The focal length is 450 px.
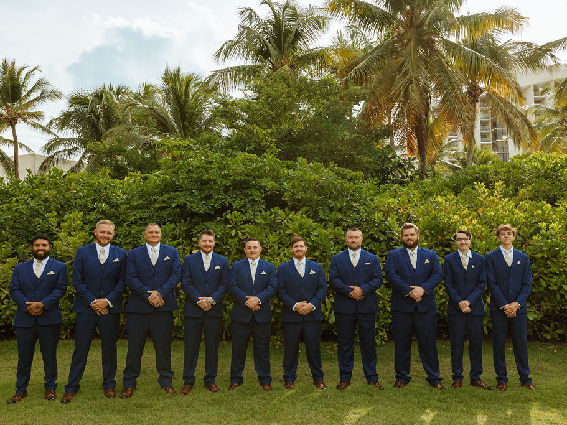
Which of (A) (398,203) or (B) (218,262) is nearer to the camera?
(B) (218,262)

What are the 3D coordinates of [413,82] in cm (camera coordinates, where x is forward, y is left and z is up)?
(1549, -444, 444)

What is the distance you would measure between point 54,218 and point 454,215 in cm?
652

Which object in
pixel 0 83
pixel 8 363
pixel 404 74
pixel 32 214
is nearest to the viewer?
pixel 8 363

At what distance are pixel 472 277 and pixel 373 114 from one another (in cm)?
1325

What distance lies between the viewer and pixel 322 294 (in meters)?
5.41

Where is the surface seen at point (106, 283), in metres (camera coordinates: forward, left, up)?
(5.09, 1.99, -0.80)

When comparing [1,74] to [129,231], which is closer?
[129,231]

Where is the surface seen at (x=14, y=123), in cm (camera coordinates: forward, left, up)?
(2693, 1609, 533)

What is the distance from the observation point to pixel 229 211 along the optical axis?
7.12 m

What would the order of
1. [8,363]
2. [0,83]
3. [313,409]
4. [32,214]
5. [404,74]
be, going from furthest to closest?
[0,83], [404,74], [32,214], [8,363], [313,409]

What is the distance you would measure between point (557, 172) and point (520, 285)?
6.26m

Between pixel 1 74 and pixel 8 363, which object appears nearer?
pixel 8 363

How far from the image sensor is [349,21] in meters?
17.3

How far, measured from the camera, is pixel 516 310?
16.9ft

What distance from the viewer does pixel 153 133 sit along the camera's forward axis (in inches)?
828

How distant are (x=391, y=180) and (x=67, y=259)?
10.3 m

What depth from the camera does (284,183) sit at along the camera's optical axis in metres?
7.42

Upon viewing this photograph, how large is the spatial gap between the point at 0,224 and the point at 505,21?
54.4ft

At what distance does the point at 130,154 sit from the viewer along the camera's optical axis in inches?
538

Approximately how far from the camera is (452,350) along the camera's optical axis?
5303mm

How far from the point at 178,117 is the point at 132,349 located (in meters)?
16.8

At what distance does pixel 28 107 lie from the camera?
2714 cm
